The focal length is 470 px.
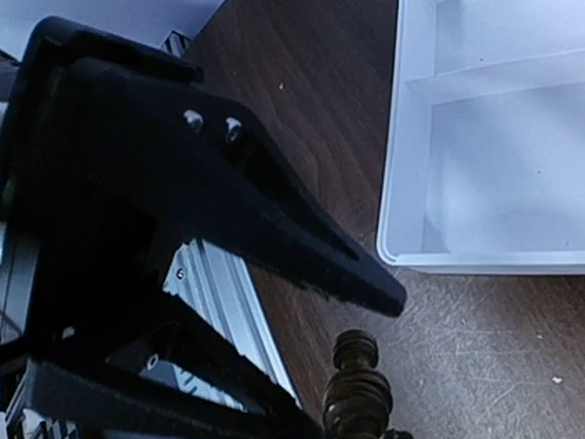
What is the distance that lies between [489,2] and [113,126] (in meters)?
0.26

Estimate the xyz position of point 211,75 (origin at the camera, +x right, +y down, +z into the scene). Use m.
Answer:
(-0.089, -0.154, 0.487)

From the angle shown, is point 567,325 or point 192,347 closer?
point 192,347

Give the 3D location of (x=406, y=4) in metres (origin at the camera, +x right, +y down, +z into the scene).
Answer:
(0.069, -0.134, 0.265)

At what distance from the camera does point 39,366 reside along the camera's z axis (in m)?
0.10

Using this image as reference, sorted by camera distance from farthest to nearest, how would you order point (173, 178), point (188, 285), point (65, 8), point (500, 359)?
1. point (65, 8)
2. point (188, 285)
3. point (500, 359)
4. point (173, 178)

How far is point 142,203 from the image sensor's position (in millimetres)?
93

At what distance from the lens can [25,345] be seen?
0.382 feet

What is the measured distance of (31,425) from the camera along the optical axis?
25.74 inches

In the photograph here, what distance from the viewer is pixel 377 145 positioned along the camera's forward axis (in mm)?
305

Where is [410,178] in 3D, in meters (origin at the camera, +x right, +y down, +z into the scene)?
(0.065, -0.023, 0.254)

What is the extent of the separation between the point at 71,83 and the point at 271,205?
5.1cm

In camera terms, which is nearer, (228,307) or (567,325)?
(567,325)

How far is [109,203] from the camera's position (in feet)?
0.37

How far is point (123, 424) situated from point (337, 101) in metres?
0.28

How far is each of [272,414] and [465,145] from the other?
19.4cm

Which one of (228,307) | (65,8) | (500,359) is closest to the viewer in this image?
(500,359)

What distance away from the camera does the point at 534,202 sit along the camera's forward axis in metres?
0.22

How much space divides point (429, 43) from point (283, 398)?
9.37 inches

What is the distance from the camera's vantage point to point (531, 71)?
0.716 feet

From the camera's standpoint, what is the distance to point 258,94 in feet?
1.36

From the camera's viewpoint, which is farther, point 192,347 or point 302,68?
point 302,68

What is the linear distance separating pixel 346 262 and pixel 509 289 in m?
0.16
